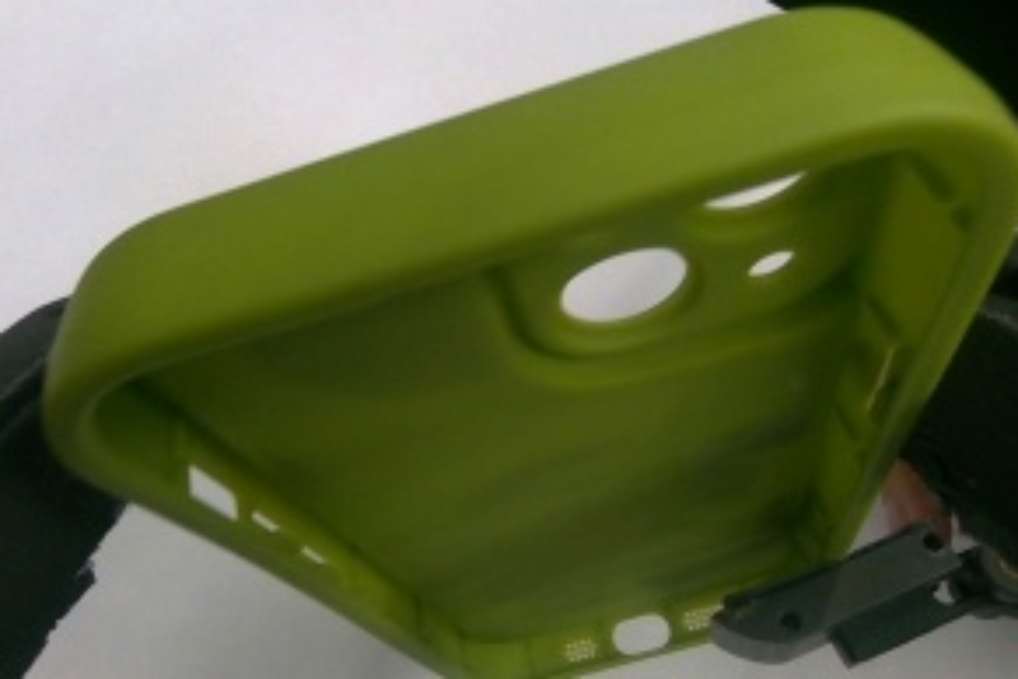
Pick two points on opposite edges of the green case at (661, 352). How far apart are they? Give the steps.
Actual span ≈ 7.5 cm
Endpoints: (168, 514), (1009, 239)
Apparent span = √((1009 - 168)² + (514 - 239)²) = 885 px
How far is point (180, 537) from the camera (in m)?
0.184
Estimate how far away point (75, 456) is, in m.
0.060
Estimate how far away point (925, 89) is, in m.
0.050
